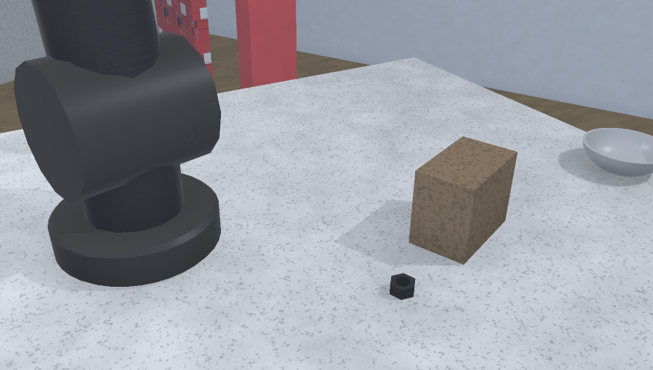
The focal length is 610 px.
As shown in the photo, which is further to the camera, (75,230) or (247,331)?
(75,230)

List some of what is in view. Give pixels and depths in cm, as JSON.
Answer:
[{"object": "nut", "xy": [402, 286], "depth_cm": 48.4}, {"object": "bowl", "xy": [621, 149], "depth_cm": 71.1}, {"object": "box", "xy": [461, 198], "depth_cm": 50.1}]

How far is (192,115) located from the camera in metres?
0.48

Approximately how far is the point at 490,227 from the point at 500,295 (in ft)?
0.27

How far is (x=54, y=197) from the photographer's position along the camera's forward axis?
0.62 metres

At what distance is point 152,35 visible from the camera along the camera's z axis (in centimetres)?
46.3

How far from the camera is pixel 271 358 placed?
1.404 ft

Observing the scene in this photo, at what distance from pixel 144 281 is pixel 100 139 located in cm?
12.6

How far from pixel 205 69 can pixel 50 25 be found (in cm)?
11.5

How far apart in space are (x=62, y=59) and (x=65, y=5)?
40mm

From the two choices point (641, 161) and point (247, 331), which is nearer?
point (247, 331)

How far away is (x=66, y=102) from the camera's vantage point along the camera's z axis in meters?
0.42

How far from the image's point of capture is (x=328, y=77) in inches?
37.20

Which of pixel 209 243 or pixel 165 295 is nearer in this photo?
pixel 165 295

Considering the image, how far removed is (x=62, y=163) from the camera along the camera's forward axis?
17.94 inches

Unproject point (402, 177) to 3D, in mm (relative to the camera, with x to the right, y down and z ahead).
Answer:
(82, -8, 663)

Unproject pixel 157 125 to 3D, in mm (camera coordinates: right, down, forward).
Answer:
(-127, -45, 461)

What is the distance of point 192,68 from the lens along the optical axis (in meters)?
0.48
